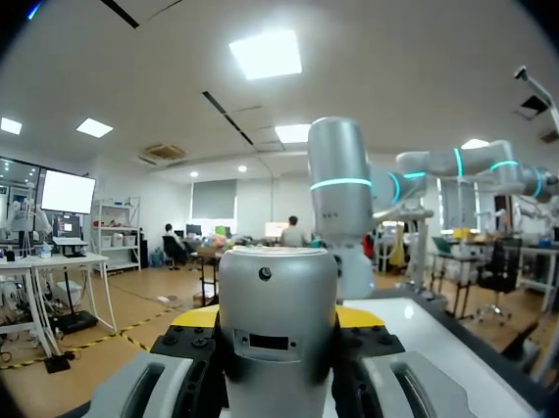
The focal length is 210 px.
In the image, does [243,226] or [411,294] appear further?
[243,226]

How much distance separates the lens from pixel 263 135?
11.384 feet

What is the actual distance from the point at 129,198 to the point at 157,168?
1039 mm

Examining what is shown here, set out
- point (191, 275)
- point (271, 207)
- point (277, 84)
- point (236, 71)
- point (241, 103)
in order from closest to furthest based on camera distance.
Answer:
point (236, 71)
point (277, 84)
point (241, 103)
point (191, 275)
point (271, 207)

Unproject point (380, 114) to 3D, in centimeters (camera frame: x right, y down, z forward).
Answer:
(145.0, -140.3, 254.9)

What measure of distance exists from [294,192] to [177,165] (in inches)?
114.79

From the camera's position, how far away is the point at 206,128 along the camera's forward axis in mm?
3058

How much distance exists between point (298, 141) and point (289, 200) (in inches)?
67.48

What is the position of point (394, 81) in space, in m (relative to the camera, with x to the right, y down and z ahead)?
(1.315, -1.494, 1.796)

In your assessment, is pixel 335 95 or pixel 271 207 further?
pixel 271 207

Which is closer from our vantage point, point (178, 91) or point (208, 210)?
point (178, 91)

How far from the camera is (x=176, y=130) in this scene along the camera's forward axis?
2.98 metres

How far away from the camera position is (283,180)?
200.79 inches

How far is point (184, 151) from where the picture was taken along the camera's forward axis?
12.750 ft

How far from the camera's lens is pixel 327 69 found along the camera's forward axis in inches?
70.62

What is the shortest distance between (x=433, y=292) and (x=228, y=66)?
10.716 ft

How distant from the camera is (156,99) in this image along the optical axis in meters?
2.05

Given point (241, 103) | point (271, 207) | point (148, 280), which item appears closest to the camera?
point (241, 103)

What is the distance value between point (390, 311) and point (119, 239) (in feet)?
15.69

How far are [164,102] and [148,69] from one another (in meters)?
0.66

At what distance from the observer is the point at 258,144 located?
3861mm

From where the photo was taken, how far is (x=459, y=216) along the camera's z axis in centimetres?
341.1

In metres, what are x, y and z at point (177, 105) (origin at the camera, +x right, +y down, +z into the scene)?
(-1.351, -1.404, 2.292)
